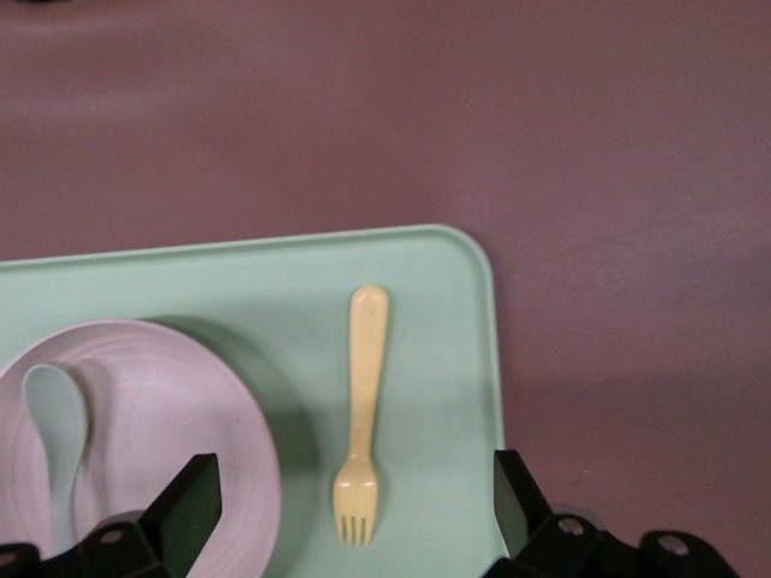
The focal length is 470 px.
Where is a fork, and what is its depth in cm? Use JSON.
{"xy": [364, 403], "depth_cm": 28.2}
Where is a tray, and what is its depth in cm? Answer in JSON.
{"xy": [242, 271], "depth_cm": 29.1}
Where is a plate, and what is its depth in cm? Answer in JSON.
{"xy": [170, 422], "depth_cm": 28.8}
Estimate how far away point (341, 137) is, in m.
0.289
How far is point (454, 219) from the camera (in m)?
0.282
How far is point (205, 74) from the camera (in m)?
0.298
